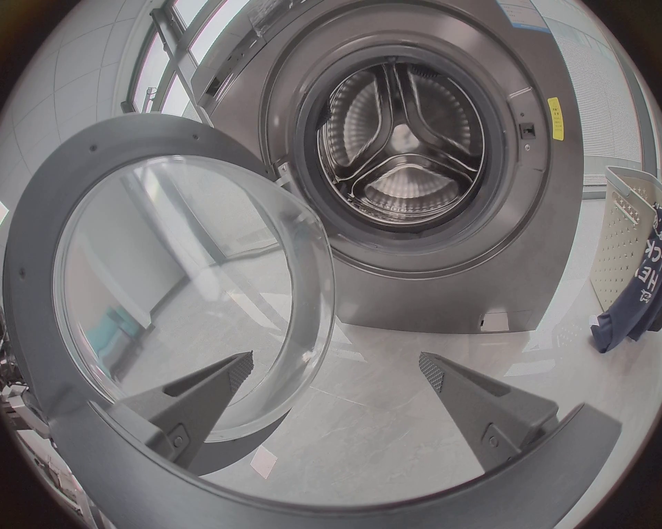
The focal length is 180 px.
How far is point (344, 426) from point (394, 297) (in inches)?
14.11

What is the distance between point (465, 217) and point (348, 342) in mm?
498

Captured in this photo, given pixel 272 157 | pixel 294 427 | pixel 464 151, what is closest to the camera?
pixel 272 157

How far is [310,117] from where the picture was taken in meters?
0.23

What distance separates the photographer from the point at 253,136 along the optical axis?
273 millimetres

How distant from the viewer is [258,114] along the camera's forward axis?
0.783ft

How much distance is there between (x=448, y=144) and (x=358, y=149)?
25.9 cm

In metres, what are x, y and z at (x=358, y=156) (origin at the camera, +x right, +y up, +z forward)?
(0.082, 0.332, 0.498)

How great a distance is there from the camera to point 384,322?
50.5 cm

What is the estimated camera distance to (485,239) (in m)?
0.23

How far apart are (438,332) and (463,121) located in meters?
0.57

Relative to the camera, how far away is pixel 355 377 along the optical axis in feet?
1.51

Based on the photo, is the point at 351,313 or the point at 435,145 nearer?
the point at 435,145

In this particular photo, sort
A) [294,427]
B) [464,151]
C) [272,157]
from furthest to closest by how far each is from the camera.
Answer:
[294,427] > [464,151] > [272,157]

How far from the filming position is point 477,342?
369 mm

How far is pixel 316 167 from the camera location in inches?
12.25

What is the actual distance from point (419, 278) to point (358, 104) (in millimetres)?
494

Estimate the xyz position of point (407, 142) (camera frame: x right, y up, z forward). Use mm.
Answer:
(206, 332, 410)

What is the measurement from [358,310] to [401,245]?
0.27 meters

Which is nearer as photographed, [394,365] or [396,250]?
[396,250]

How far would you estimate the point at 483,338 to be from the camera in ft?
1.20

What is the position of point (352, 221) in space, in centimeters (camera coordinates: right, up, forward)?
(4.2, 8.6, 35.7)

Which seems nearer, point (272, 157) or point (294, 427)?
point (272, 157)
